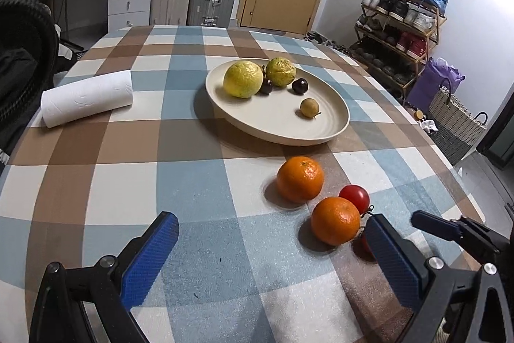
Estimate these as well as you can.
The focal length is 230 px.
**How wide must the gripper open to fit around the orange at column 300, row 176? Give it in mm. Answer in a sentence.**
The true width of the orange at column 300, row 176 is 40 millimeters.

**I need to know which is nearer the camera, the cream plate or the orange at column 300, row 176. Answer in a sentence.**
Comparing the cream plate and the orange at column 300, row 176, the smaller distance from the camera belongs to the orange.

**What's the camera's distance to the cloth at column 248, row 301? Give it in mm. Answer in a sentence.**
From the viewpoint of this photo, the cloth at column 248, row 301 is 129 millimeters away.

